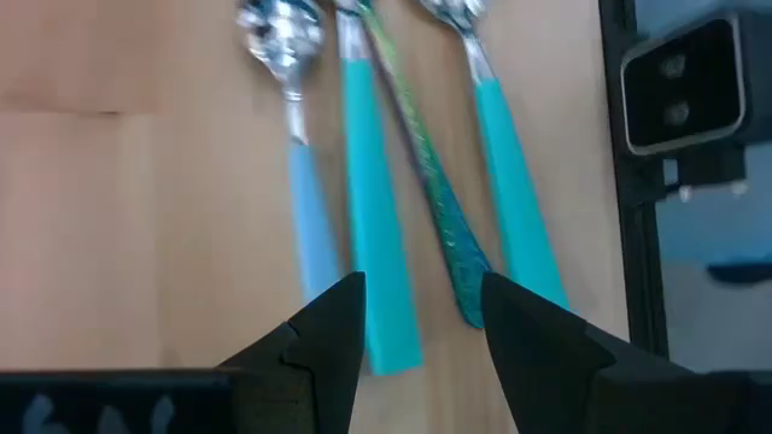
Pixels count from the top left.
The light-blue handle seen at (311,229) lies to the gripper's left.
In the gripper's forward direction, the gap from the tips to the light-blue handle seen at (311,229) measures 0.030 m.
